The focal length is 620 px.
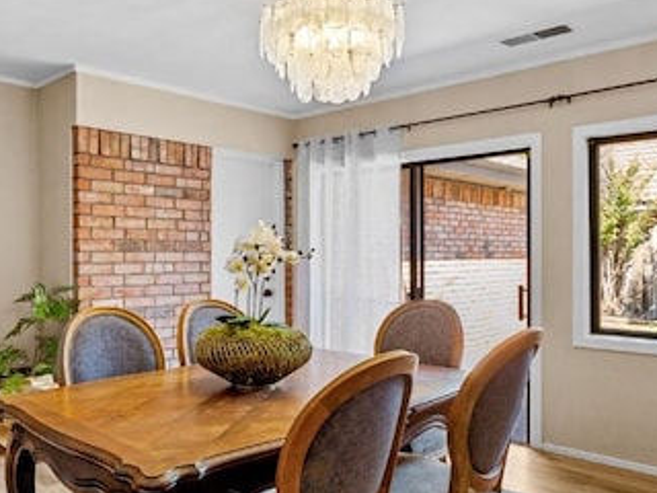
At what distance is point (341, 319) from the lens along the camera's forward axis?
481 cm

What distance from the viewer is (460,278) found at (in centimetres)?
488

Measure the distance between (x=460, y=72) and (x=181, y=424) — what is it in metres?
3.32

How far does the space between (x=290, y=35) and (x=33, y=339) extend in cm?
287

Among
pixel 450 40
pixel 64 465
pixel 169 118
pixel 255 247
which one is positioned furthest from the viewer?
pixel 169 118

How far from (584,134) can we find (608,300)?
995 mm

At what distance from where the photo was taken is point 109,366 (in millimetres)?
2478

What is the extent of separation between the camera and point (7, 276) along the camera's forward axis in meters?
3.91

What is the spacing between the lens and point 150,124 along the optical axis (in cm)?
421

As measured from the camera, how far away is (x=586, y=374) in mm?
3884

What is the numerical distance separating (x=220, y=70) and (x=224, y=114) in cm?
76

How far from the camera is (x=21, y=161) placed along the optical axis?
4.02 m

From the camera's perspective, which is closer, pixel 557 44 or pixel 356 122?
pixel 557 44

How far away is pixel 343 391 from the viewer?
137 centimetres

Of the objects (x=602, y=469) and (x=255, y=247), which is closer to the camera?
(x=255, y=247)

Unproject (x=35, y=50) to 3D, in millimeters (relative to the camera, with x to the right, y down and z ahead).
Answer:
(-1728, -1158, 3454)

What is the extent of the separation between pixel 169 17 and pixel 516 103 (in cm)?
228

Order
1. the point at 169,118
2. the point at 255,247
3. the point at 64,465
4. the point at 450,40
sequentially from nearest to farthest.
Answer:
the point at 64,465, the point at 255,247, the point at 450,40, the point at 169,118

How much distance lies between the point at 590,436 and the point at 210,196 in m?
2.96

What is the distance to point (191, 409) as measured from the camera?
187 cm

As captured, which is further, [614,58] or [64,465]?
[614,58]

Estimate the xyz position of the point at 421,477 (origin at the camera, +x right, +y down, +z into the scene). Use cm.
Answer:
(30, 78, 214)

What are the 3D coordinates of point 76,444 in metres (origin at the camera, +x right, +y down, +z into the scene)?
(-0.66, 0.52, 1.53)
